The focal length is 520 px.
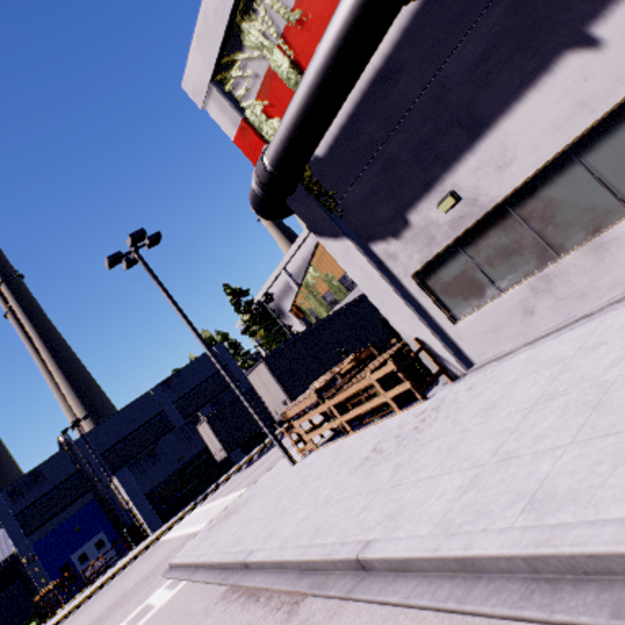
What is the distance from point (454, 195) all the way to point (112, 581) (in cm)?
3081

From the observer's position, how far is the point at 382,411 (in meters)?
15.0

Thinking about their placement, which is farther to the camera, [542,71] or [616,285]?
[616,285]

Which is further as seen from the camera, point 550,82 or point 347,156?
point 347,156

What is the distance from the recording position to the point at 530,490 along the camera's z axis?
5649 mm

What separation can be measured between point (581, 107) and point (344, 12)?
414 centimetres

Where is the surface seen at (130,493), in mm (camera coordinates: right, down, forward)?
(-13511, 13105, 37945)

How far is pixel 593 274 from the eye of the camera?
10.1 metres

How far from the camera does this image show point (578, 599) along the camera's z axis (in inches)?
167

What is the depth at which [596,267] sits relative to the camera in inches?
393

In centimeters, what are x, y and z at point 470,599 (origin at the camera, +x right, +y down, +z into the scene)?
(132, 248, 511)

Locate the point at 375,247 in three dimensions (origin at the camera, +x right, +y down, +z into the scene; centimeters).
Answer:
(146, -165, 1325)

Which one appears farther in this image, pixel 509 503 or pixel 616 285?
pixel 616 285

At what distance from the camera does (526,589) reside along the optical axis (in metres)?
4.72

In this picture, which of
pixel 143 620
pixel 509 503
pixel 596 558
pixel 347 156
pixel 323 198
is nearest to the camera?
pixel 596 558

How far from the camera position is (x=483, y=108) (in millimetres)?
9685

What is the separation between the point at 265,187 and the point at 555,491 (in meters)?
9.38

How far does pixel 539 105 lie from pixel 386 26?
2879 millimetres

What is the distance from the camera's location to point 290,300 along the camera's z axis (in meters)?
77.2

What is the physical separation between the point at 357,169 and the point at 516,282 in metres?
4.16

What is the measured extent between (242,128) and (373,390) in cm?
792

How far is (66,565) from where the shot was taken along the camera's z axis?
41.2 m

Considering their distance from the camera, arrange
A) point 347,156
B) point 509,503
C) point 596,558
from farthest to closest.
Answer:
point 347,156, point 509,503, point 596,558
